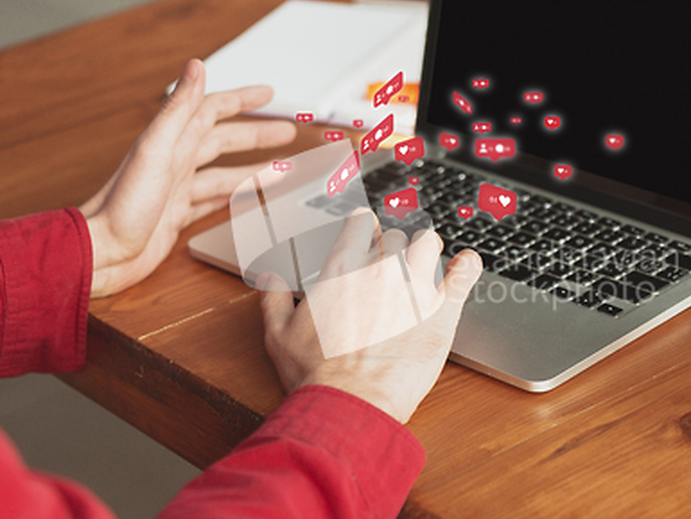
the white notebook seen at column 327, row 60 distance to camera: 129.4 centimetres.
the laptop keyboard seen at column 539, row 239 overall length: 25.0 centimetres.
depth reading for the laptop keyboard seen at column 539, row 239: 98.4 centimetres.
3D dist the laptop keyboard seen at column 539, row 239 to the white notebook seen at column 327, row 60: 38.6 centimetres.
